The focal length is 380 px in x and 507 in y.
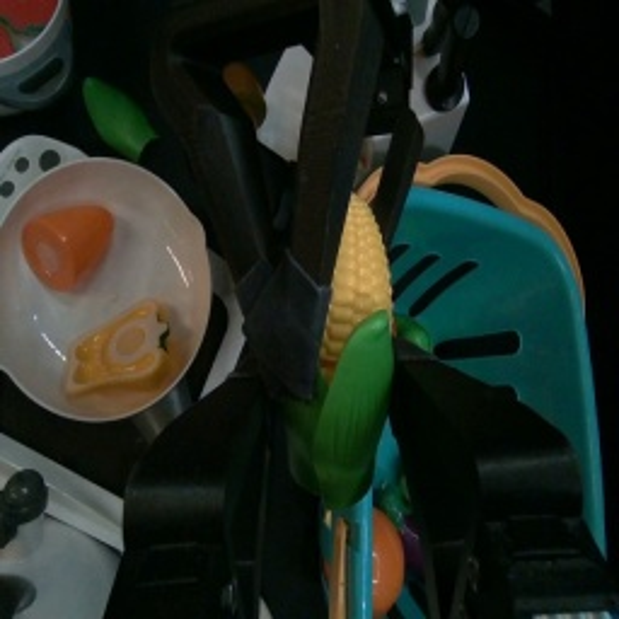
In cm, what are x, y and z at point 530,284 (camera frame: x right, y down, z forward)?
(15.6, -1.4, 26.5)

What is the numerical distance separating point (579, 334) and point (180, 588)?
0.270 m

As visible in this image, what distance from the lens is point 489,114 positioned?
15.95 inches

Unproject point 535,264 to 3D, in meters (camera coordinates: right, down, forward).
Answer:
(0.154, -0.024, 0.257)

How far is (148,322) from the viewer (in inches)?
8.45

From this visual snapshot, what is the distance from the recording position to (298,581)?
0.267 metres

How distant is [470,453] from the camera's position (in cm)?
7.4

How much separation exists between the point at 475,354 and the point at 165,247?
0.243 metres

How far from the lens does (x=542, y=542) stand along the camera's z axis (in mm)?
69

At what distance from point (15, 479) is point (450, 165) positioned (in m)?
0.265

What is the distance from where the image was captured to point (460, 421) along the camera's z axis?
83 mm

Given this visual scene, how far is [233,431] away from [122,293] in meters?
0.174

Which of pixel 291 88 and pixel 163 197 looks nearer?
pixel 163 197

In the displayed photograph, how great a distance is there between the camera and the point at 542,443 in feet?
0.242

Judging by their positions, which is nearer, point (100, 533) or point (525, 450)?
point (525, 450)

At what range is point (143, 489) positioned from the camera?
0.072m

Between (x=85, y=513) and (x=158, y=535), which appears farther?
(x=85, y=513)

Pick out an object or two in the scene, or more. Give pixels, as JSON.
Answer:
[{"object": "yellow plastic corn cob", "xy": [359, 288]}]
